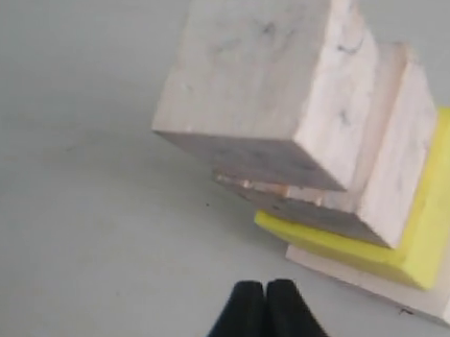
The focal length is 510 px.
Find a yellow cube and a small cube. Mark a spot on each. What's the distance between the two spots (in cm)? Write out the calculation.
Yellow cube: at (411, 263), depth ≈ 18.0 cm
Small cube: at (265, 97), depth ≈ 11.3 cm
Difference across the image ≈ 7.1 cm
Depth difference = 18.0 − 11.3 = 6.7 cm
Total distance = √(difference across the image² + depth difference²) = √(7.1² + 6.7²) = 9.8 cm
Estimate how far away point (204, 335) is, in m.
0.35
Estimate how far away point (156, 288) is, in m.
0.39
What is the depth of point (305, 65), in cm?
11.1
